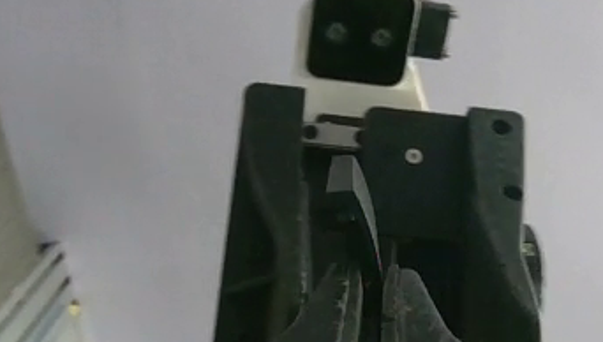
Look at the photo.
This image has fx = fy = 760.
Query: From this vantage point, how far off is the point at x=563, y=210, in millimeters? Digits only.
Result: 820
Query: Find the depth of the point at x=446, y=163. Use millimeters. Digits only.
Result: 287
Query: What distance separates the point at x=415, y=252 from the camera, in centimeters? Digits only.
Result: 28.2
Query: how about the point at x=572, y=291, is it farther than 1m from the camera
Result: no
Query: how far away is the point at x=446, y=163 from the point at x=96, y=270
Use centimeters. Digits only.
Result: 64.9
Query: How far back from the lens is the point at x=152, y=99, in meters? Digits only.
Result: 0.797
